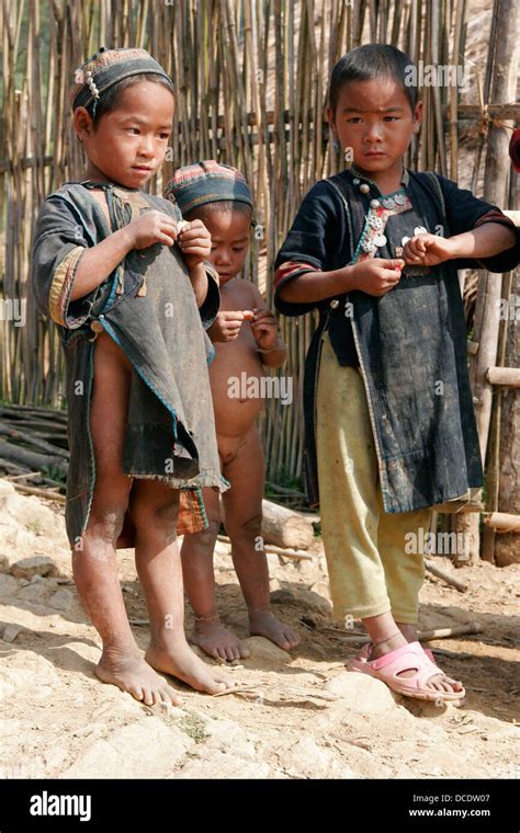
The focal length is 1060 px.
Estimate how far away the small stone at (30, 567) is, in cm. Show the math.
Endpoints: (9, 570), (57, 566)
Physical size ~ 16.7 cm
Size in the image = sqrt((57 - 9)**2 + (570 - 566)**2) = 48 px
Depth = focal length * physical size / size in the image = 1060 * 16.7 / 48 = 368.8 cm
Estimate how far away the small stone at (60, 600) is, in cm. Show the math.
Endpoints: (49, 600), (73, 599)
Physical size ~ 8.1 cm
Size in the image = sqrt((73 - 49)**2 + (600 - 599)**2) = 24 px
Depth = focal length * physical size / size in the image = 1060 * 8.1 / 24 = 357.8 cm
